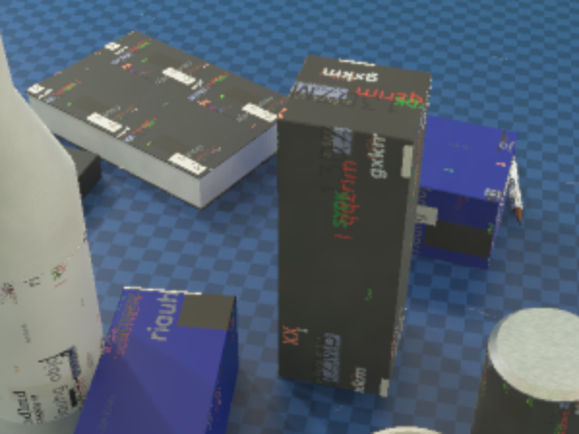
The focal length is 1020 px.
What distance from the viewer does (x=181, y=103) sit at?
852mm

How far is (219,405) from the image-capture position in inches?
23.52

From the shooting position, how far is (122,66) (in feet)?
2.935

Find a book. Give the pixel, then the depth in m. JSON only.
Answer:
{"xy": [163, 117], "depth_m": 0.837}

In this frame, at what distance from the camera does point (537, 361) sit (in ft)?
1.692

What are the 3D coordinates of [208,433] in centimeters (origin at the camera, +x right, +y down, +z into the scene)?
(-4.4, 11.8, 56.0)

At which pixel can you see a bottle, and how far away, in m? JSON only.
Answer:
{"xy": [4, 227], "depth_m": 0.497}

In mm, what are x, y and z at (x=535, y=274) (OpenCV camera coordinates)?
(182, 42, 744)

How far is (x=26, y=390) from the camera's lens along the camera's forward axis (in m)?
0.570

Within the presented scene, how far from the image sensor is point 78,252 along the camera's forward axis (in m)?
0.541

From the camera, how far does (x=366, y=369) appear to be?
64.2cm

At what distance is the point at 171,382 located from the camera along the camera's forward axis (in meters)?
0.577
